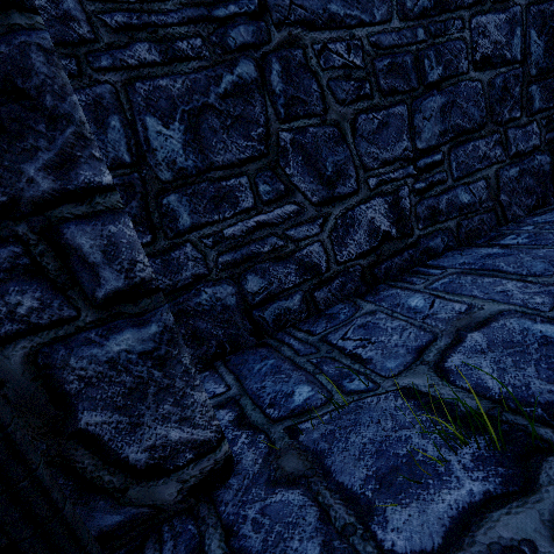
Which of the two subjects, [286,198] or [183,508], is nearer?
[183,508]

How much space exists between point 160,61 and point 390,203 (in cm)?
253

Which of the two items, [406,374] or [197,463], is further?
[406,374]

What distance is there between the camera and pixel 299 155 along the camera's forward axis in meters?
3.63

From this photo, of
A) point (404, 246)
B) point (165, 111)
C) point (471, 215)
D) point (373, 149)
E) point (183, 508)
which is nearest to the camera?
point (183, 508)

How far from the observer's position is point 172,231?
328 centimetres

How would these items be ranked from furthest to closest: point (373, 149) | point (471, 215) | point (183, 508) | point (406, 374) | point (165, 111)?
point (471, 215)
point (373, 149)
point (165, 111)
point (406, 374)
point (183, 508)

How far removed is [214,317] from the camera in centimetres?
350

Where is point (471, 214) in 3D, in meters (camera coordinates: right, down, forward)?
(2.43, -0.76, 4.57)

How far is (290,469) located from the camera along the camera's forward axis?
1931 mm

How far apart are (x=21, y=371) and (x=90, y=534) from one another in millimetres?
699

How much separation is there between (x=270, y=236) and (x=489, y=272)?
2164 mm

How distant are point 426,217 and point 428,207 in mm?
109

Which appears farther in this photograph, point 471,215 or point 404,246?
point 471,215

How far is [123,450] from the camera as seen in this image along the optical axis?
1.74 metres

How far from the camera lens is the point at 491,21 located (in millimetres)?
4307

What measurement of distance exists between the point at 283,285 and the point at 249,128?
147cm

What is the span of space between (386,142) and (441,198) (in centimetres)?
99

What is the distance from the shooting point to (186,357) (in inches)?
74.4

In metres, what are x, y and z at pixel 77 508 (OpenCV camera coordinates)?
(-0.92, 1.07, 1.70)

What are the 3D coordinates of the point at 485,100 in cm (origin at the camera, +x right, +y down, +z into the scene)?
(248, -207, 442)

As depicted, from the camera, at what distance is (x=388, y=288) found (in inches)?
157

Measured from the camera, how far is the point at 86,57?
9.60 feet
